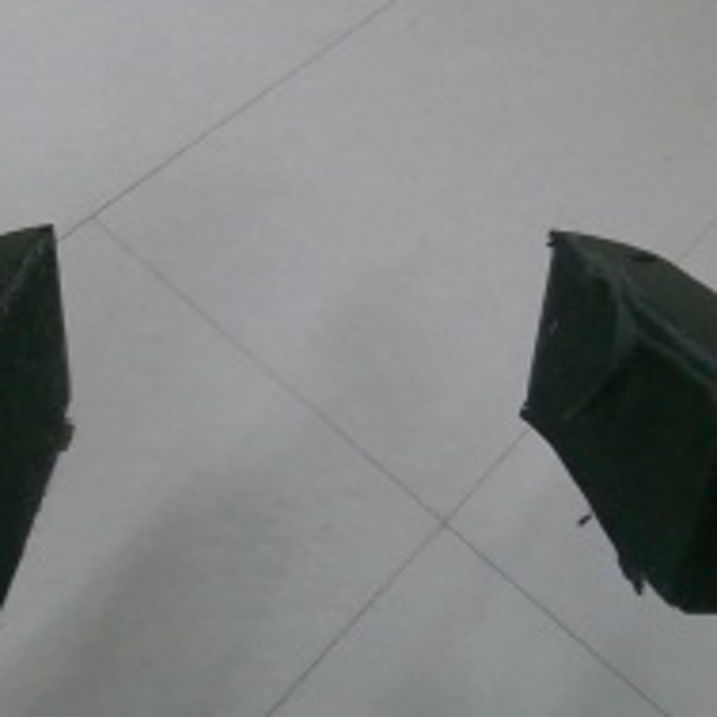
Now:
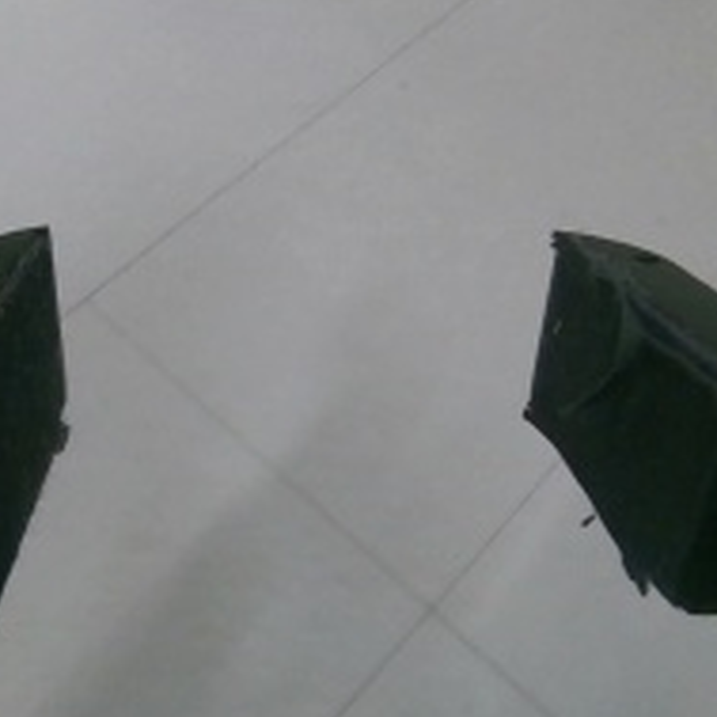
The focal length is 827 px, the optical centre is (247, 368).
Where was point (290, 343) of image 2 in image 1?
[291, 270]
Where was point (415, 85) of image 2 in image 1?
[419, 24]
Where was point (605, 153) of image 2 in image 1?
[609, 96]
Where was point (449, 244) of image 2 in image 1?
[453, 179]
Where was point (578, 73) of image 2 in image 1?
[583, 19]
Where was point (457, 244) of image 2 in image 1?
[461, 179]
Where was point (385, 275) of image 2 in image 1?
[388, 206]
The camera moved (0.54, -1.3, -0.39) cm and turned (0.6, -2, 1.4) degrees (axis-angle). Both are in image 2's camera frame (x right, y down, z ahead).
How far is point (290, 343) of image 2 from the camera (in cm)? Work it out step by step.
Same point in image 1: (291, 270)
Lens distortion: small
Corrected for the turn = (291, 270) rotated by (-0.6, 2, -1.4) degrees = (318, 277)
Parallax in y = 277 - 343 = -66 px
Pixels from centre = 277 - 368 = -91 px
Depth = (focal length * move down - pixels from centre * move ahead) / parallax = (827 * (-1.3) - (-91) * (-0.39)) / (-66) = (-1075.1 - 35.49) / (-66) = -1110.59 / (-66) = 16.8 cm
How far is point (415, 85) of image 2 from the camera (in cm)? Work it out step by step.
Same point in image 1: (419, 24)
Lens distortion: small
Corrected for the turn = (419, 24) rotated by (-0.6, 2, -1.4) degrees = (440, 27)
Parallax in y = 27 - 85 = -58 px
Pixels from centre = 27 - 368 = -341 px
Depth = (focal length * move down - pixels from centre * move ahead) / parallax = (827 * (-1.3) - (-341) * (-0.39)) / (-58) = (-1075.1 - 132.99) / (-58) = -1208.09 / (-58) = 20.8 cm
